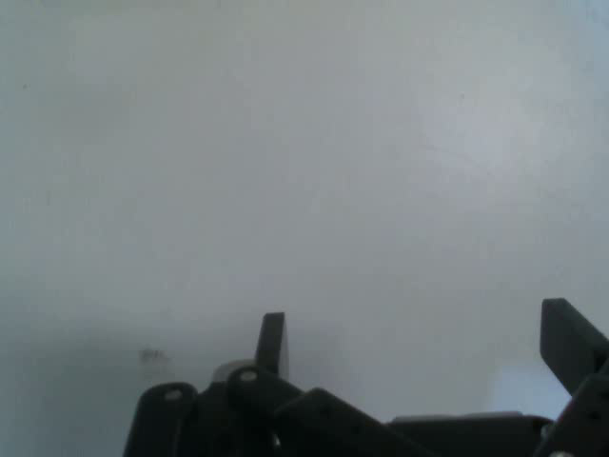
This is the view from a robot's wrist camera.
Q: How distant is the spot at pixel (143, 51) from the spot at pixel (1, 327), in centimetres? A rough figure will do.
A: I get 17 centimetres.
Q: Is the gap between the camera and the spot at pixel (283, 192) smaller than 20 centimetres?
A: no
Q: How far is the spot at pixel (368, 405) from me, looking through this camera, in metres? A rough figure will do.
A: 0.34 metres from the camera.
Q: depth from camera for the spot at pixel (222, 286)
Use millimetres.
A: I'd say 333 millimetres.
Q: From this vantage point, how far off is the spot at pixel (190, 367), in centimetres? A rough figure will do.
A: Around 33 centimetres.
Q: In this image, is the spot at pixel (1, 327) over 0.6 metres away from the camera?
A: no
